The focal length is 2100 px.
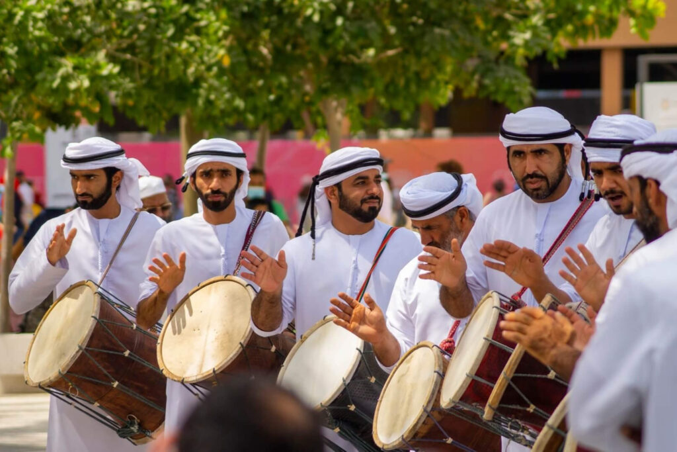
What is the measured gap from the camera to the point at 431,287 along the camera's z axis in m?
9.04

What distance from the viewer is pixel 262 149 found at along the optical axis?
2449 cm

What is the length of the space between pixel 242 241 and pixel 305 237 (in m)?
1.01

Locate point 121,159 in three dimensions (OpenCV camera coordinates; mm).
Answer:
(-1215, -370, 11736)

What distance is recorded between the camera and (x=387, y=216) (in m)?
21.5

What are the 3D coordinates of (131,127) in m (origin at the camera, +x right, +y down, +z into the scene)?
(-5.46, -2.60, 55.47)

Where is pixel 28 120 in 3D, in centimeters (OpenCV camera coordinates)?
(-267, -91, 1802)

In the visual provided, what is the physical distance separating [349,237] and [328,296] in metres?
0.37

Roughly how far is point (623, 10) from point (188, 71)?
16.0ft

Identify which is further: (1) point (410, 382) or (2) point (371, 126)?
(2) point (371, 126)

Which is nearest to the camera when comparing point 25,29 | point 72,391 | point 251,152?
point 72,391

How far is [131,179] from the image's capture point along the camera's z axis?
1185cm

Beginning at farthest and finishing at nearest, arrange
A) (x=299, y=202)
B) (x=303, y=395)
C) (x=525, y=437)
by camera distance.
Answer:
(x=299, y=202) > (x=303, y=395) > (x=525, y=437)

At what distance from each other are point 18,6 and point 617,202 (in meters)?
10.2

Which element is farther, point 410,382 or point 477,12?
point 477,12

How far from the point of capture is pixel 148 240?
1163cm

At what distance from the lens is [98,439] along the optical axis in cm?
1112

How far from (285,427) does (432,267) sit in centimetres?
495

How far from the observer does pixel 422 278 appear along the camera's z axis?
325 inches

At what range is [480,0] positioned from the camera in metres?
19.3

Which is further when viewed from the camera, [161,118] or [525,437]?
[161,118]

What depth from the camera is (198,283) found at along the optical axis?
1085 cm

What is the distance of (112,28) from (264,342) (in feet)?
32.2
